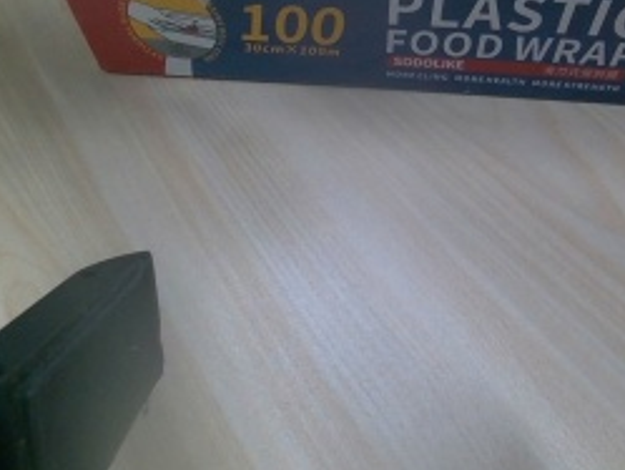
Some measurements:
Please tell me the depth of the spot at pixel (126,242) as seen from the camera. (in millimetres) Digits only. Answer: 174
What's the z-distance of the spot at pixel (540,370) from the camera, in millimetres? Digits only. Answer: 142
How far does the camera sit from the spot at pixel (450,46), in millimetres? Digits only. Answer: 183
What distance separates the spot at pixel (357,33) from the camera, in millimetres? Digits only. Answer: 186
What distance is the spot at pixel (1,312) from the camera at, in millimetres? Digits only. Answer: 165
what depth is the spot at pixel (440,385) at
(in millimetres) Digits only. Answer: 142
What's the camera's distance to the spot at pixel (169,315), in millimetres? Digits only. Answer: 160
